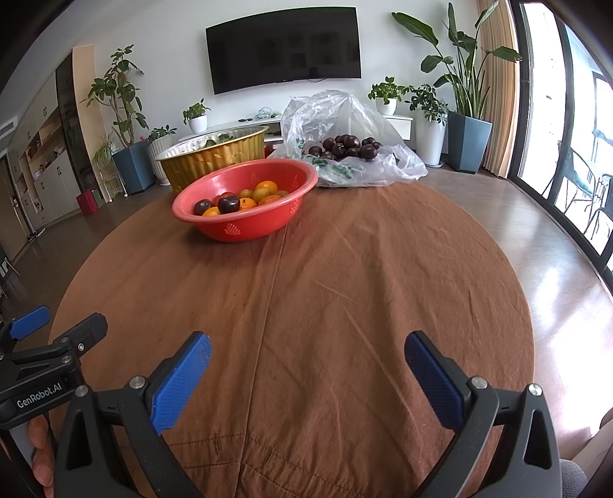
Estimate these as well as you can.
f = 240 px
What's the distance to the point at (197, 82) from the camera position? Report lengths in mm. 1535 mm
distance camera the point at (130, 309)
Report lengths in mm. 210 mm
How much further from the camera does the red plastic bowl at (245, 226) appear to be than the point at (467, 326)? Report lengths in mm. 74 mm
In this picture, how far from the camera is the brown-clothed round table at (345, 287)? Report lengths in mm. 217 mm
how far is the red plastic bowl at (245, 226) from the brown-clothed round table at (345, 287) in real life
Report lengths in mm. 122 mm
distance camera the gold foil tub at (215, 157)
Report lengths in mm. 341 mm
